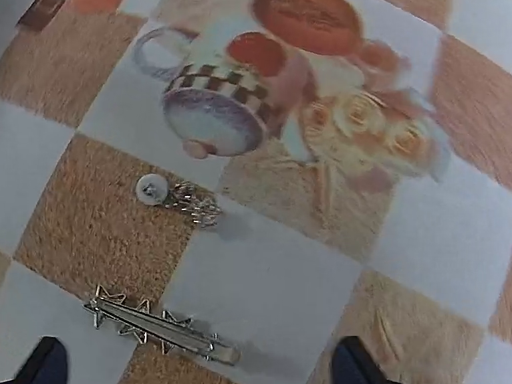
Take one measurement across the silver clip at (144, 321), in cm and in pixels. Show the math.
Physical span ≈ 6.5 cm
Endpoints: (86, 301), (239, 356)
Span in the image = sqrt((239 - 86)^2 + (356 - 301)^2) = 163 px
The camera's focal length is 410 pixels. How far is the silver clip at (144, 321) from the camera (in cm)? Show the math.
Depth = focal length * physical span / span in the image = 410 * 6.5 / 163 = 16.3 cm
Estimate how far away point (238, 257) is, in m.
0.158
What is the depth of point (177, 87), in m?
0.169
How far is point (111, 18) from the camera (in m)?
0.178
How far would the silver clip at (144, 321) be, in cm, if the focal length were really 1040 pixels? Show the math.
Depth = focal length * physical span / span in the image = 1040 * 6.5 / 163 = 41.5 cm
